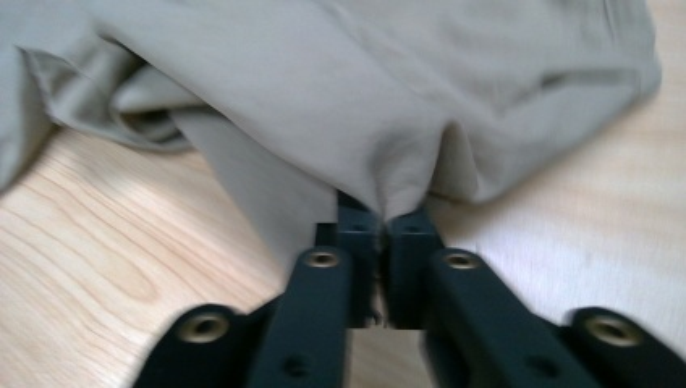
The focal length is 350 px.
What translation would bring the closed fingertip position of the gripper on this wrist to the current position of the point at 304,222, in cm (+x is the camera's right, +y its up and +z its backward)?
(-2.1, -0.3, -0.2)

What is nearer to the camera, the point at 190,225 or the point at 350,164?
the point at 350,164

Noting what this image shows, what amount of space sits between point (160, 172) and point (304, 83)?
80 millimetres

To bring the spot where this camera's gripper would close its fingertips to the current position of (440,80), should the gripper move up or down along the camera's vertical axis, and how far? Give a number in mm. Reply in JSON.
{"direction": "up", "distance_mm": 55}

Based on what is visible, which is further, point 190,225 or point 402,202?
point 190,225

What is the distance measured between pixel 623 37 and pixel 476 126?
0.099 meters

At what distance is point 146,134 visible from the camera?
6.04 inches

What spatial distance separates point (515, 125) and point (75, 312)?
0.564 ft

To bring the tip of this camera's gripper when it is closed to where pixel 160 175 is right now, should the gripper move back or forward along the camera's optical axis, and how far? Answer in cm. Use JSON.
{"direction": "forward", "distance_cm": 4.0}

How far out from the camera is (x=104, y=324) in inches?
4.76

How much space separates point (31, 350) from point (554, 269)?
7.02 inches

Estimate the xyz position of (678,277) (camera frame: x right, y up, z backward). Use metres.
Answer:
(0.106, -0.026, -0.111)

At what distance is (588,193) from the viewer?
128 millimetres

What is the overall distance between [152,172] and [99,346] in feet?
0.232

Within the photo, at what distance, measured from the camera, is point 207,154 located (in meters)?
0.141

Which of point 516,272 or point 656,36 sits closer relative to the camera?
point 516,272

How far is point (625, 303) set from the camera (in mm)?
108

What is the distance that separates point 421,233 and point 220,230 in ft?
0.281

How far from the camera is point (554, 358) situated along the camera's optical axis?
0.160 ft

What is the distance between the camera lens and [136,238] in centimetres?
13.7

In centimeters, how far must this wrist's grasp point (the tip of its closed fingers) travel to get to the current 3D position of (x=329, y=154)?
2.4

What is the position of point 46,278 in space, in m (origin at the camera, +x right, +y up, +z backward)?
(-0.112, -0.032, -0.132)

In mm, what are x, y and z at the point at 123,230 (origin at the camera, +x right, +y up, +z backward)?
(-87, -15, -139)

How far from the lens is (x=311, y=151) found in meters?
0.104

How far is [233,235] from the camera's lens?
13.2 centimetres
